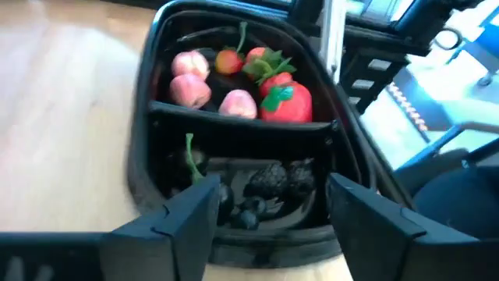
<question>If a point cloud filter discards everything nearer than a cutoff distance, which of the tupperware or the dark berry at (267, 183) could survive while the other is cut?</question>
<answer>the dark berry</answer>
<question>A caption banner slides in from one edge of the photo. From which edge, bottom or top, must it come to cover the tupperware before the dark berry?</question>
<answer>bottom</answer>
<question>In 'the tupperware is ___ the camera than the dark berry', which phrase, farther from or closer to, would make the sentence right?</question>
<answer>closer to</answer>
